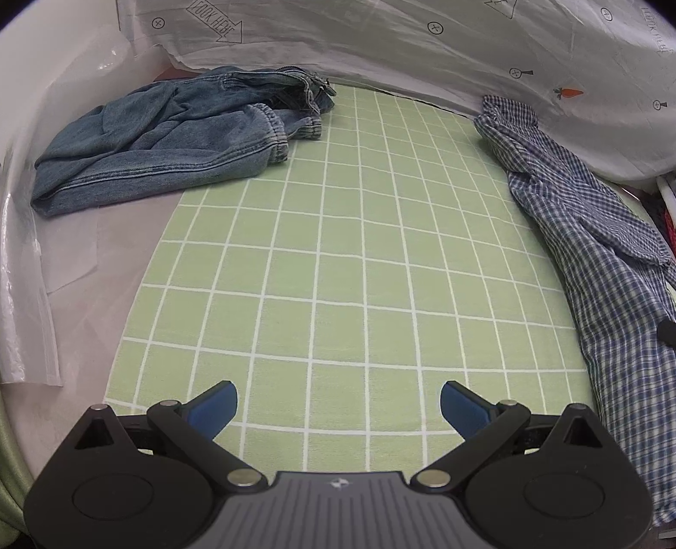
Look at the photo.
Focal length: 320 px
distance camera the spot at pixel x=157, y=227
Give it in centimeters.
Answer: 26.0 cm
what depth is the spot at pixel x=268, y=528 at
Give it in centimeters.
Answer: 4.2 cm
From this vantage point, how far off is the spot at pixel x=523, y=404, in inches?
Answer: 8.3 in
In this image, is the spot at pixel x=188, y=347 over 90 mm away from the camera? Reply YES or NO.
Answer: YES
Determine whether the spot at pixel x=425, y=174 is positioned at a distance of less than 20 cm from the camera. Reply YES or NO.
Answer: NO
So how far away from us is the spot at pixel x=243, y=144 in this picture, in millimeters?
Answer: 296 mm
